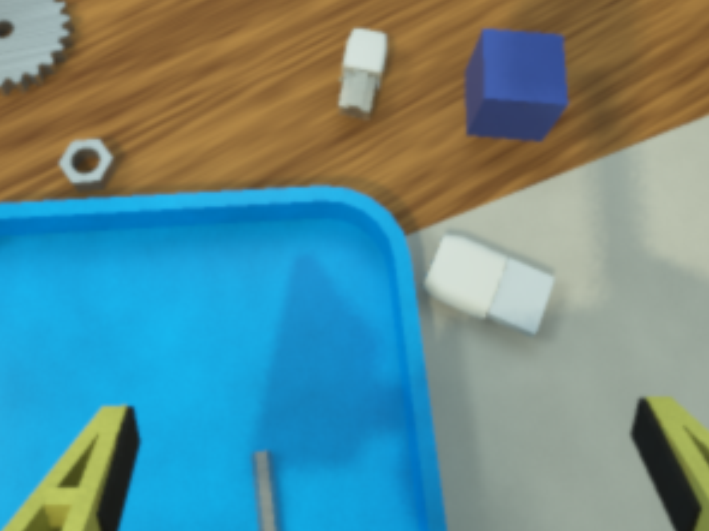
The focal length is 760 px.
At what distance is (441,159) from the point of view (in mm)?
279

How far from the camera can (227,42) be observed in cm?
28.6

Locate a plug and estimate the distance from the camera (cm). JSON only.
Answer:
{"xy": [489, 284], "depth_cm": 25.5}

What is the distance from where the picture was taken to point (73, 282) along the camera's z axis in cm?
25.0

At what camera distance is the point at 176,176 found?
26.8 centimetres

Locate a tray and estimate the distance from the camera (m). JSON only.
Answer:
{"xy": [210, 390], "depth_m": 0.245}

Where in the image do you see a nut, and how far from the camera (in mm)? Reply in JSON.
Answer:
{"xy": [87, 152], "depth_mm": 263}

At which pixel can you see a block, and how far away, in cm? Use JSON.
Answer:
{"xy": [515, 85], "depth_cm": 25.9}

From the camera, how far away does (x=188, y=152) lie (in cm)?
27.1

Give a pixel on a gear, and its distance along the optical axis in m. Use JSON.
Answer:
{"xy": [8, 56], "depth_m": 0.267}

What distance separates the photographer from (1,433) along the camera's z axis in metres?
0.23

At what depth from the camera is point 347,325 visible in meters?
0.26

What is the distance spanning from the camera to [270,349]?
0.821ft
